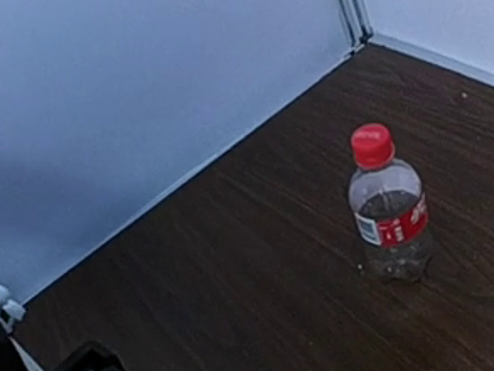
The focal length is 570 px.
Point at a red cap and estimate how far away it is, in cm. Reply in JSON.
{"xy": [373, 147], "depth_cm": 40.4}
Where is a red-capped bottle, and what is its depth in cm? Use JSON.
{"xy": [388, 203], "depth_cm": 42.3}
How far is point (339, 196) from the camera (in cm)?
60.1
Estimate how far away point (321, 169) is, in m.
0.643
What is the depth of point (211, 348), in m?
0.530
